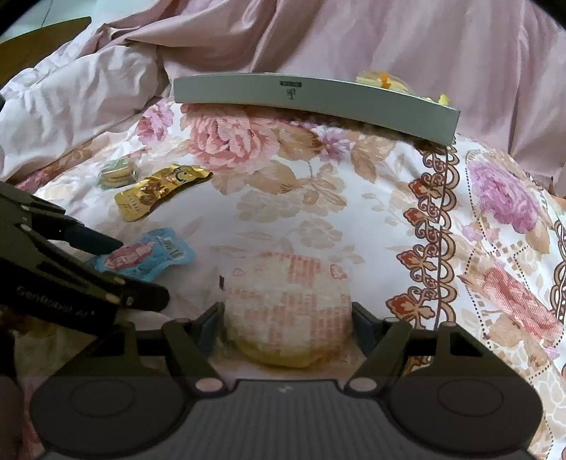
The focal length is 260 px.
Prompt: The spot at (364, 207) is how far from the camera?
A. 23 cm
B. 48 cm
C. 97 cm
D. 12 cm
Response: A. 23 cm

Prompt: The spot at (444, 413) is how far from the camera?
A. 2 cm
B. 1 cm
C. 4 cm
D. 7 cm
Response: C. 4 cm

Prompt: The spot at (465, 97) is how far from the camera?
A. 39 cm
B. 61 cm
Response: A. 39 cm

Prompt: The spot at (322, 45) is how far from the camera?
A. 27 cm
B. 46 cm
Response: B. 46 cm

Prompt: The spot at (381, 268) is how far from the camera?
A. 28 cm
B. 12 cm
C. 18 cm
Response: C. 18 cm

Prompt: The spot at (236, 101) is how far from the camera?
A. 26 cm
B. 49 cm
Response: A. 26 cm

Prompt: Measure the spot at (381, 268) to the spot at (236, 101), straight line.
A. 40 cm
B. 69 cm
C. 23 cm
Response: C. 23 cm

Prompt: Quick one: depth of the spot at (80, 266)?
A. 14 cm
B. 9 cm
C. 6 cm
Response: B. 9 cm

